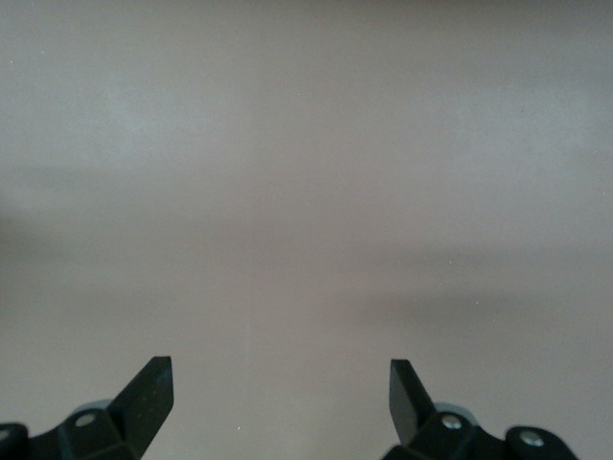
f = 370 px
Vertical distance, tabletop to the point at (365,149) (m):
0.000
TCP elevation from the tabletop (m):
0.390
